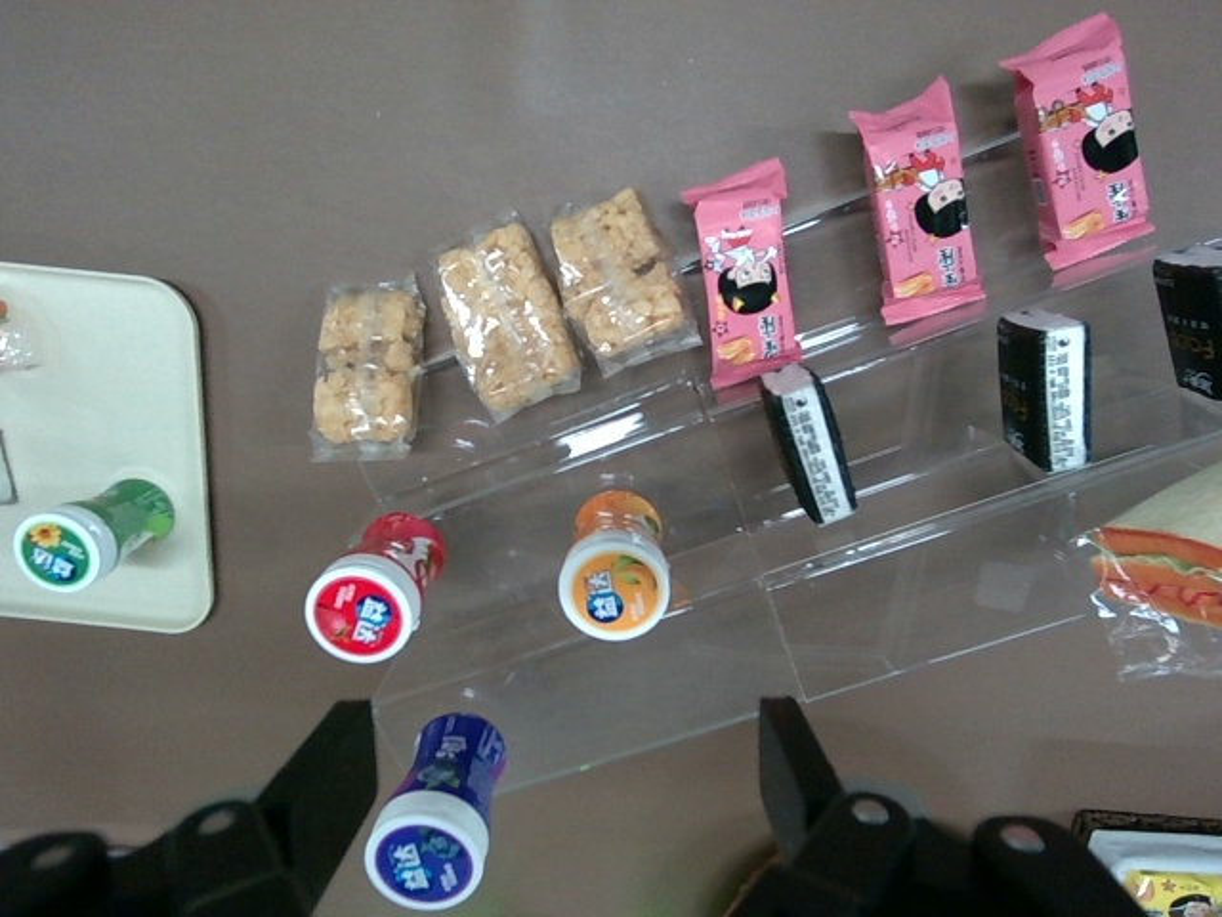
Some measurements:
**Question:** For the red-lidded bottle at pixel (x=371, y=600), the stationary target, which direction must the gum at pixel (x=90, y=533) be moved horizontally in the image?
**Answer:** Right

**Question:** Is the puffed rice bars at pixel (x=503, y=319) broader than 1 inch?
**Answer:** Yep

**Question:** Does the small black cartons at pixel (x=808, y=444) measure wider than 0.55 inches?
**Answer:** Yep

